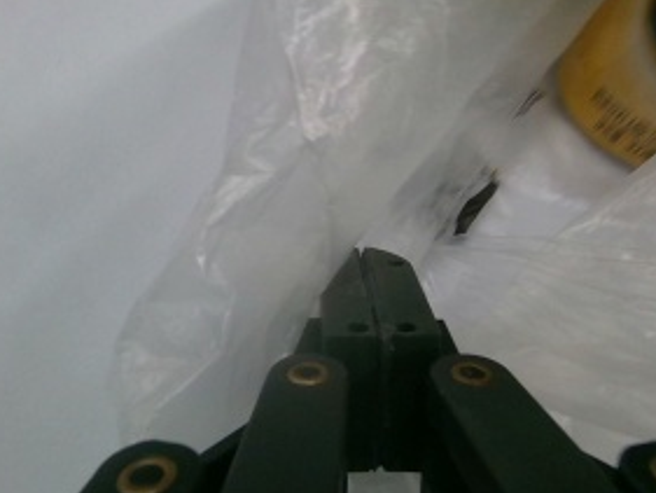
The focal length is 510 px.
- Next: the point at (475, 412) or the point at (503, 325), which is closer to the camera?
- the point at (475, 412)
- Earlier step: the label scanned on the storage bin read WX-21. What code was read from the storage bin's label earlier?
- The storage bin's label read WX-21.
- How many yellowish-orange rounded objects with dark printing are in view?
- Just one
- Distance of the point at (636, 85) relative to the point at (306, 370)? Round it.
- 6 inches
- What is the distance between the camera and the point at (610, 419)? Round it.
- 7 inches
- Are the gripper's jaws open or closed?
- Closed
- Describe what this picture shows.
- A black gripper points at crumpled clear plastic on a white surface, with a yellowish-orange rounded object with dark printing in the upper right corner.
